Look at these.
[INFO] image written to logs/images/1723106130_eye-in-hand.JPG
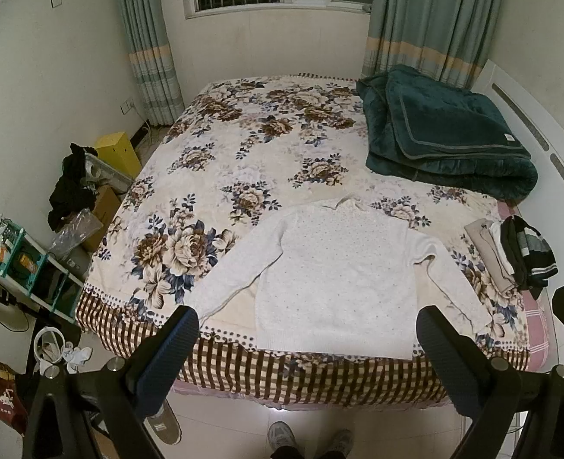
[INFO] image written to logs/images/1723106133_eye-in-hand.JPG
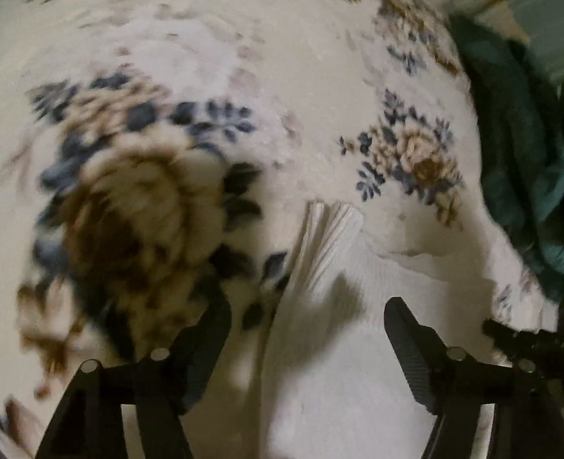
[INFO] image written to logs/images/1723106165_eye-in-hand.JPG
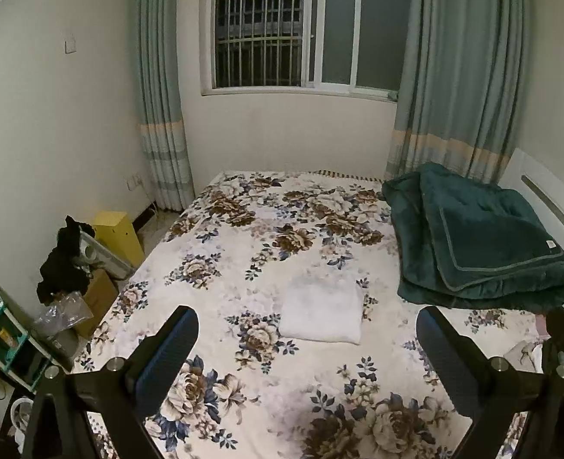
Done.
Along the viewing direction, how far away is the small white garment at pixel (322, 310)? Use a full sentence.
The small white garment at pixel (322, 310) has a depth from the camera of 0.773 m.
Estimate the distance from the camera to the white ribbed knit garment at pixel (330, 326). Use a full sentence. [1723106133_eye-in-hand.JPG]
The distance between the lens and the white ribbed knit garment at pixel (330, 326) is 0.169 m.
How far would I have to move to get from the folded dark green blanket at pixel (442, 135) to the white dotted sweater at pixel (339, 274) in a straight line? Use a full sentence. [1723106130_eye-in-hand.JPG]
Between the folded dark green blanket at pixel (442, 135) and the white dotted sweater at pixel (339, 274), the distance is 0.663 m.
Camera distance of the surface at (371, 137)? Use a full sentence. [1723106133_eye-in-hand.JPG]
The z-distance from the camera to the surface at (371, 137) is 0.252 m.
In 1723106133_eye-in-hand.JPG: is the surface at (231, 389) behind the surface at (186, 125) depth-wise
no
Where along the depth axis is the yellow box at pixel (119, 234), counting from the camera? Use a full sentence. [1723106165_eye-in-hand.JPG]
From the lens, the yellow box at pixel (119, 234) is about 1.478 m away.
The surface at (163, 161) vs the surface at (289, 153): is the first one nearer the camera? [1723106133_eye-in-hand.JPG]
yes
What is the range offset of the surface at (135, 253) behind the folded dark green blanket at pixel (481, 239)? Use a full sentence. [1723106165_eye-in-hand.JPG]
The additional distance from the camera to the surface at (135, 253), beyond the folded dark green blanket at pixel (481, 239), is 0.947 m.
